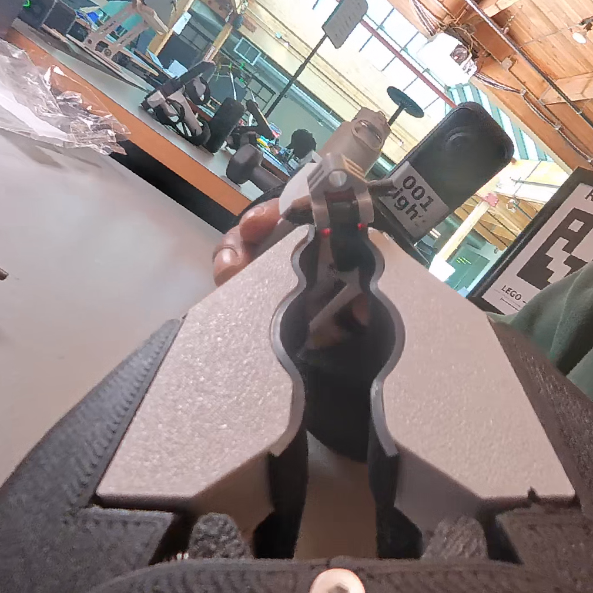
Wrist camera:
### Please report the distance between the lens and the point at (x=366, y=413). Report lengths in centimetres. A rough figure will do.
About 37 centimetres

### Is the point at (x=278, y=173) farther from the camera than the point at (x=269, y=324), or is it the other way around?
The point at (x=278, y=173)

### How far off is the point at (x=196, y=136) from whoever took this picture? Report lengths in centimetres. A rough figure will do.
About 86 centimetres

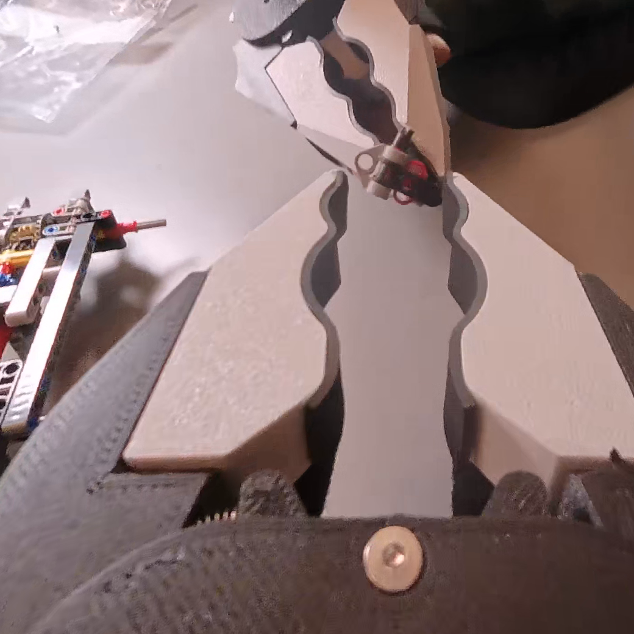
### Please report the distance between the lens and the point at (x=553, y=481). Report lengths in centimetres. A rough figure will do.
About 6 centimetres

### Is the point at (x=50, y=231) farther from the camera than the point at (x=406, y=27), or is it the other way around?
The point at (x=50, y=231)

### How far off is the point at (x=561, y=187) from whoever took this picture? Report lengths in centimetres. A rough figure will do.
About 24 centimetres

